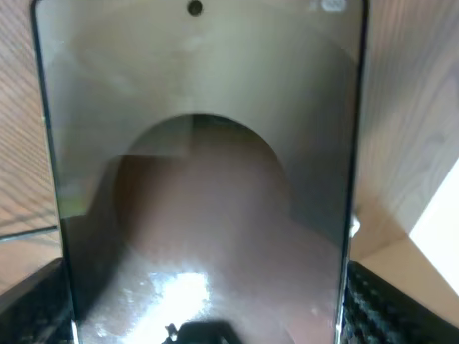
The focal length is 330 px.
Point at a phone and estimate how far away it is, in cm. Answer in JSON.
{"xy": [201, 79], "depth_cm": 7.2}
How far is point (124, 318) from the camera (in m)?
0.10
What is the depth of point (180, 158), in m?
0.08
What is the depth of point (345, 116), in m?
0.07
